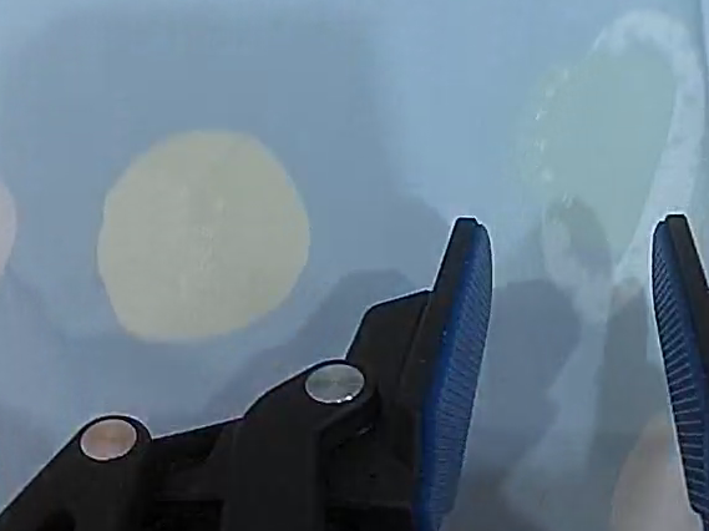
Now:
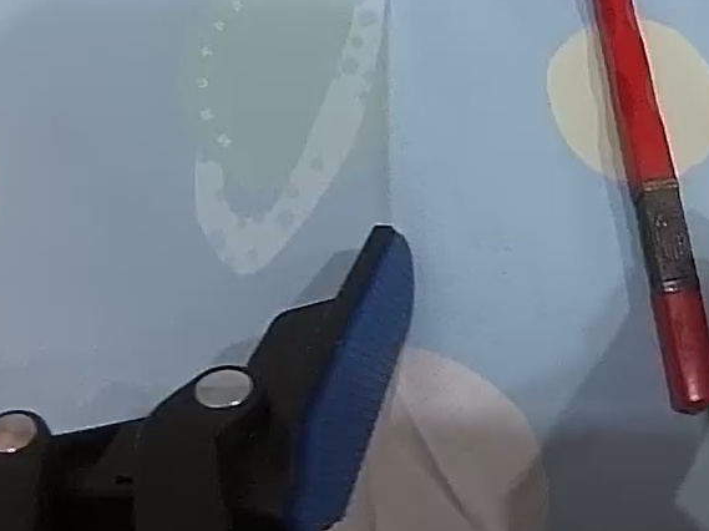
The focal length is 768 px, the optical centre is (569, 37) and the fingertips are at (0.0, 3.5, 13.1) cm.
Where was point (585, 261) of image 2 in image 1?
out of view
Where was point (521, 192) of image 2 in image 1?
out of view
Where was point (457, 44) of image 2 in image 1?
out of view
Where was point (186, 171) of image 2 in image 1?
[531, 229]
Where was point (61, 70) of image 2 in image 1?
[384, 120]
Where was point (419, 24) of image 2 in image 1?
out of view
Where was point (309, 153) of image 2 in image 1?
[649, 218]
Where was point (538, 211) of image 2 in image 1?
out of view
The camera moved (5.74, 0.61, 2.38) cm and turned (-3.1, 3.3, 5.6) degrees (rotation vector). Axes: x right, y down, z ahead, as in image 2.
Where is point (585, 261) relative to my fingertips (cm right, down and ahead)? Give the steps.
In image 1: out of view, so can't triangulate
Depth ≈ 12.6 cm
Right of the camera = (x − centre x) × depth ÷ focal length = (585 − 569) × 12.6 ÷ 768 = 0.3 cm
Down from the camera = (y − centre y) × depth ÷ focal length = (261 − 37) × 12.6 ÷ 768 = 3.7 cm
From the fingertips = (right, down, depth) − fingertips = (0.3, 3.7, 12.6) − (0.0, 3.5, 13.1) = (0.3, 0.2, -0.5) cm
Between the fingers? yes
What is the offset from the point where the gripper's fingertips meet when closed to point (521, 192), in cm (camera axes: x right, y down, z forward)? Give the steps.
In image 1: out of view, so can't triangulate
Depth ≈ 13.2 cm
Right of the camera = (x − centre x) × depth ÷ focal length = (521 − 569) × 13.2 ÷ 768 = -0.8 cm
Down from the camera = (y − centre y) × depth ÷ focal length = (192 − 37) × 13.2 ÷ 768 = 2.7 cm
From the fingertips = (right, down, depth) − fingertips = (-0.8, 2.7, 13.2) − (0.0, 3.5, 13.1) = (-0.8, -0.8, 0.1) cm
Between the fingers? yes
